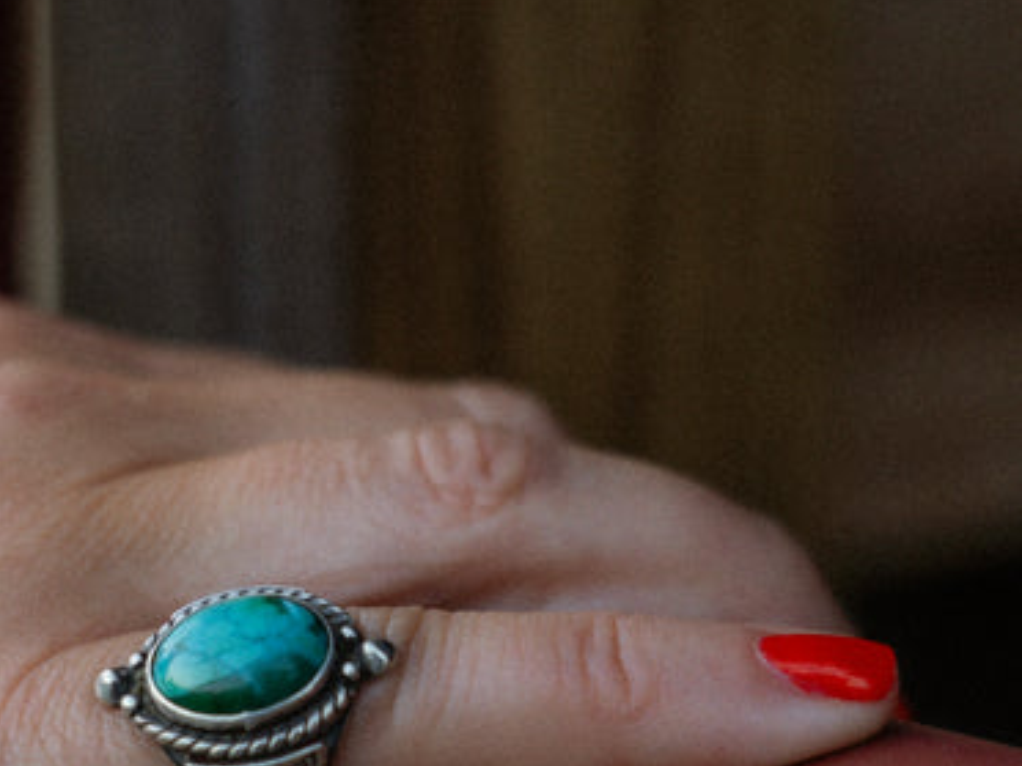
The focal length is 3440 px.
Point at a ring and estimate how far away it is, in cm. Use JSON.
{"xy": [248, 695], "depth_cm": 29.1}
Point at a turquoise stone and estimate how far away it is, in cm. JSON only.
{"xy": [240, 657], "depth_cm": 29.4}
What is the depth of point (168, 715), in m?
0.295
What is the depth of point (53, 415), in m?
0.359
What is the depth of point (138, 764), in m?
0.299
